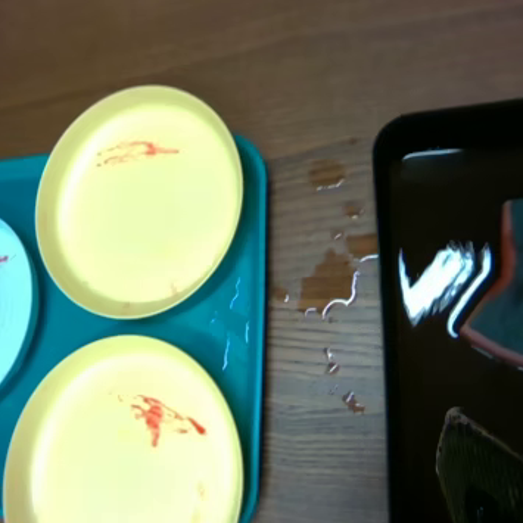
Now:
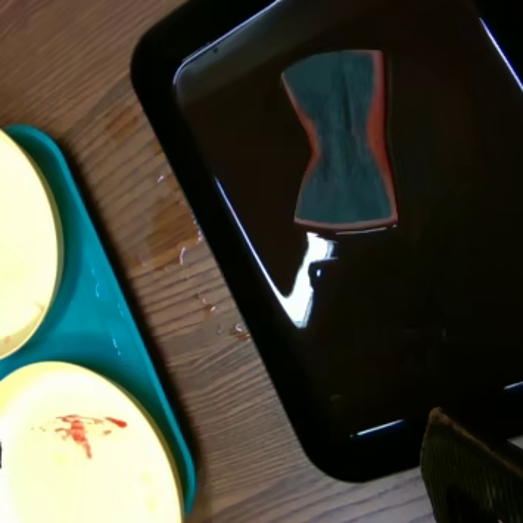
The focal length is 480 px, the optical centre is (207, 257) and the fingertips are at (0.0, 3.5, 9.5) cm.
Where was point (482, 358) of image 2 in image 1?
out of view
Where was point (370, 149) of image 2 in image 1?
out of view
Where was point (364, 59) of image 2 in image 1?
out of view
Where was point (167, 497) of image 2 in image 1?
[215, 518]
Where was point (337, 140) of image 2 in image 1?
out of view
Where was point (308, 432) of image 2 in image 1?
out of view
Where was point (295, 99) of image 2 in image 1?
[510, 227]
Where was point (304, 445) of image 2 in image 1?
out of view
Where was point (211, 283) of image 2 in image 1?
[345, 346]
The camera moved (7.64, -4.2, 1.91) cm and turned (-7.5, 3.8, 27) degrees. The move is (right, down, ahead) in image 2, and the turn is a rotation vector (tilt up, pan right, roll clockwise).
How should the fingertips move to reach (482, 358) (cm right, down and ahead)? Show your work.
In image 1: out of view, so can't triangulate
Depth by eye ≈ 25.1 cm
Right of the camera ≈ 14.5 cm
Down from the camera ≈ 5.4 cm
Offset = (right, down, depth) − fingertips = (14.5, 5.4, 25.1) − (0.0, 3.5, 9.5) = (14.5, 1.9, 15.6) cm
Would the fingertips close on that exact spot? no
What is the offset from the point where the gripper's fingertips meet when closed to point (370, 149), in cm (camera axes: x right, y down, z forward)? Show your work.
In image 1: out of view, so can't triangulate
Depth by eye ≈ 24.5 cm
Right of the camera = (x − centre x) × depth ÷ focal length = (370 − 207) × 24.5 ÷ 480 = 8.3 cm
Down from the camera = (y − centre y) × depth ÷ focal length = (149 − 257) × 24.5 ÷ 480 = -5.5 cm
Offset = (right, down, depth) − fingertips = (8.3, -5.5, 24.5) − (0.0, 3.5, 9.5) = (8.3, -9.0, 15.0) cm
Would the fingertips close on that exact spot? no
